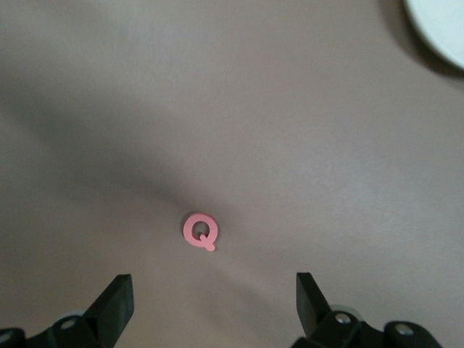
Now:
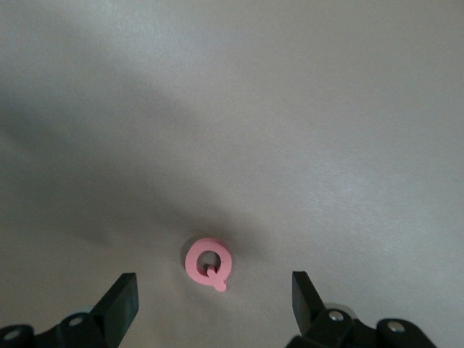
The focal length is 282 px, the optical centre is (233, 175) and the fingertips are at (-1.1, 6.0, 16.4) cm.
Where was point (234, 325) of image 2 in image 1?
[222, 277]
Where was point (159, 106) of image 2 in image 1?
[156, 118]
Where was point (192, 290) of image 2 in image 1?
[187, 251]
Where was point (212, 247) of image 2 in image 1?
[203, 219]
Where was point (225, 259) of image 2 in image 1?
[212, 227]
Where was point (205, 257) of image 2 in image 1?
[198, 226]
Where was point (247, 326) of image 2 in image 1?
[233, 277]
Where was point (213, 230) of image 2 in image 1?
[203, 206]
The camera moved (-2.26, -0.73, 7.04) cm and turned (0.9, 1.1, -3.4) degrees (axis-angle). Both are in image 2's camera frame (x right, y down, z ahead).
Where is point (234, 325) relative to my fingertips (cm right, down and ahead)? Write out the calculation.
Same point in image 1: (222, 277)
Lens distortion: small
Corrected for the turn = (222, 277) rotated by (-0.9, -1.1, 3.4) degrees = (210, 281)
Shift in y = 281 - 325 = -44 px
Pixels from centre = 281 - 175 = 106 px
Depth = (focal length * move down - pixels from centre * move ahead) / shift = (282 * (-0.73) - 106 * 7.04) / (-44) = (-205.86 - 746.24) / (-44) = -952.1 / (-44) = 21.6 cm
Right of the camera: about 0.1 cm
Down from the camera: about 11.7 cm
From the fingertips = (right, down, depth) - fingertips = (0.1, 11.7, 21.6) - (-1.1, 6.0, 16.4) = (1.2, 5.7, 5.2) cm
Between the fingers? no
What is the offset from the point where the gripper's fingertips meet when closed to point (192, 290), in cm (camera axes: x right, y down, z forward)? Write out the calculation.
Same point in image 1: (187, 251)
Lens distortion: small
Corrected for the turn = (187, 251) rotated by (-0.9, -1.1, 3.4) degrees = (177, 253)
Shift in y = 253 - 290 = -37 px
Pixels from centre = 253 - 175 = 78 px
Depth = (focal length * move down - pixels from centre * move ahead) / shift = (282 * (-0.73) - 78 * 7.04) / (-37) = (-205.86 - 549.12) / (-37) = -754.98 / (-37) = 20.4 cm
Right of the camera = (x - centre x) * depth / focal length = (192 - 233) * 20.4 / 282 = -3.0 cm
Down from the camera = (y - centre y) * depth / focal length = (290 - 175) * 20.4 / 282 = 8.3 cm
From the fingertips = (right, down, depth) - fingertips = (-3.0, 8.3, 20.4) - (-1.1, 6.0, 16.4) = (-1.9, 2.3, 4.0) cm
Between the fingers? no
